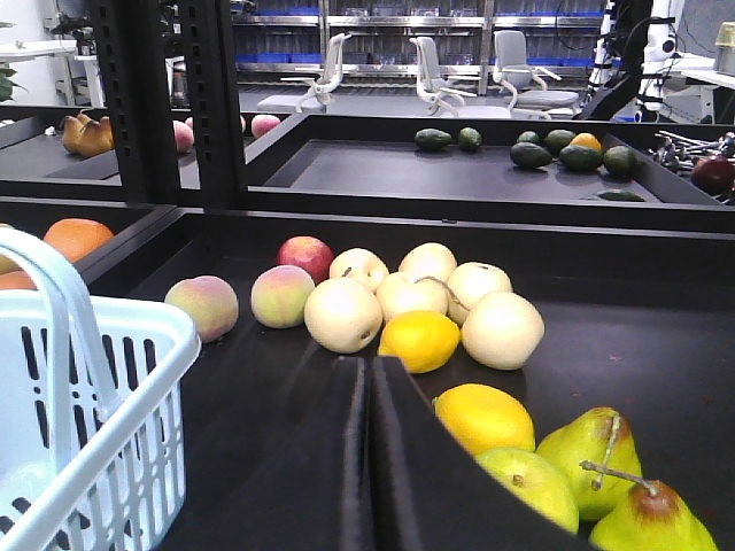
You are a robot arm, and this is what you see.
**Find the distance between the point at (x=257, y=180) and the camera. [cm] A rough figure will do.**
115

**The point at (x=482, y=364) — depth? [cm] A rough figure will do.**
61

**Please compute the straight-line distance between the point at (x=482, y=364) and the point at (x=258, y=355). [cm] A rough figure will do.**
25

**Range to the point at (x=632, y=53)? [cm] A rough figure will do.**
222

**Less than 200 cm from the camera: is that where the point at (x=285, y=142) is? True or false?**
true

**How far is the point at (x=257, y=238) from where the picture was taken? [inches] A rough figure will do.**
34

